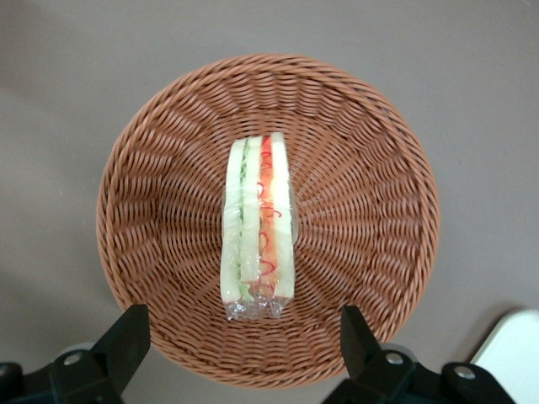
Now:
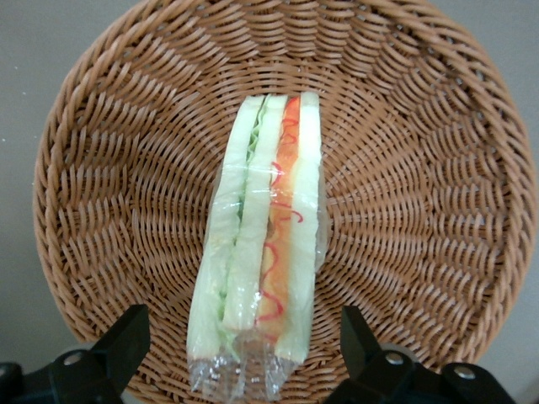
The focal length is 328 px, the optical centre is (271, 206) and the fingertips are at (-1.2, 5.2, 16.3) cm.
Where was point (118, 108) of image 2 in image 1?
[147, 160]
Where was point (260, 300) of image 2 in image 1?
[261, 264]
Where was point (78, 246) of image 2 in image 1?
[128, 259]
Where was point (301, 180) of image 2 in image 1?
[277, 191]
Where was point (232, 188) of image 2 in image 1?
[234, 201]
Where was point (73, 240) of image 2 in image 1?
[125, 255]
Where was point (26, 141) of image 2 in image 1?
[77, 191]
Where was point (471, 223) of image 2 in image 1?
[400, 205]
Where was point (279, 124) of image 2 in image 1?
[259, 157]
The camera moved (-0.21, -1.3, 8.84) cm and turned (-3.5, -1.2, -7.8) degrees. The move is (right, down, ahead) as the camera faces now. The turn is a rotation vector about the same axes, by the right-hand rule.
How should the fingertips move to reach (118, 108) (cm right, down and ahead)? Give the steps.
Match in image 1: (147, 160)
Lens distortion: small
With the camera's turn undone = (147, 160) rotated by (3.5, 1.2, 7.8) degrees = (162, 124)
Parallax in x = 162 - 118 = 44 px
Pixels from centre = 162 - 271 = -109 px
Depth = (focal length · move right - pixels from centre · move ahead) / parallax = (328 · (-0.21) - (-109) · 8.84) / 44 = (-68.88 - (-963.56)) / 44 = 894.68 / 44 = 20.3 cm
Right of the camera = (x - centre x) · depth / focal length = (118 - 271) · 20.3 / 328 = -9.5 cm
Down from the camera = (y - centre y) · depth / focal length = (108 - 206) · 20.3 / 328 = -6.1 cm
Offset = (right, down, depth) - fingertips = (-9.5, -6.1, 20.3) - (-1.2, 5.2, 16.3) = (-8.3, -11.3, 4.0) cm
Would the fingertips close on that exact spot? no
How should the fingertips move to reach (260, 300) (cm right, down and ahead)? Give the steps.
Match in image 1: (261, 264)
Lens distortion: small
With the camera's turn undone = (261, 264) rotated by (3.5, 1.2, 7.8) degrees = (262, 242)
Parallax in y = 242 - 300 = -58 px
Pixels from centre = 242 - 206 = 36 px
Depth = (focal length · move down - pixels from centre · move ahead) / parallax = (328 · (-1.3) - 36 · 8.84) / (-58) = (-426.4 - 318.24) / (-58) = -744.64 / (-58) = 12.8 cm
Right of the camera = (x - centre x) · depth / focal length = (260 - 271) · 12.8 / 328 = -0.4 cm
Down from the camera = (y - centre y) · depth / focal length = (300 - 206) · 12.8 / 328 = 3.7 cm
Offset = (right, down, depth) - fingertips = (-0.4, 3.7, 12.8) - (-1.2, 5.2, 16.3) = (0.8, -1.5, -3.5) cm
Would the fingertips close on that exact spot? no
